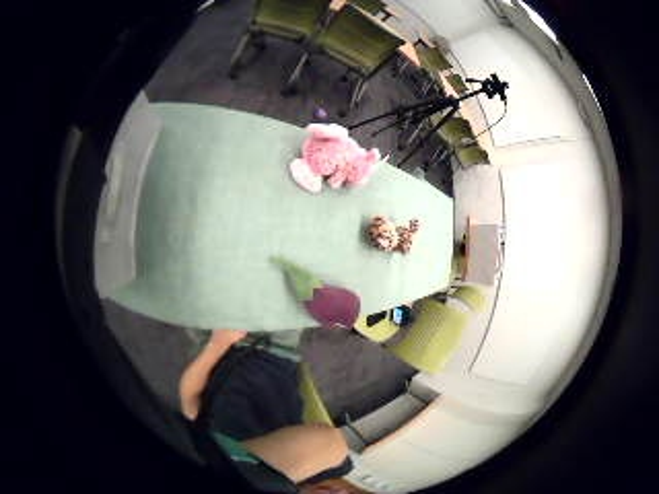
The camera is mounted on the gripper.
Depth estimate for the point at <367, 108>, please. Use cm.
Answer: 128.9 cm.
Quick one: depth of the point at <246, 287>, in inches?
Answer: 10.3 in.
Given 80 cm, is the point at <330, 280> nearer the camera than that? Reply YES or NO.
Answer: YES.
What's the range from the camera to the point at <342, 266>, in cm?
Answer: 36.8 cm.
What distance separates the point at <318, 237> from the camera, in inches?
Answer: 13.2 in.
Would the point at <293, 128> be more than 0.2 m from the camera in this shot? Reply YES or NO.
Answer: YES.
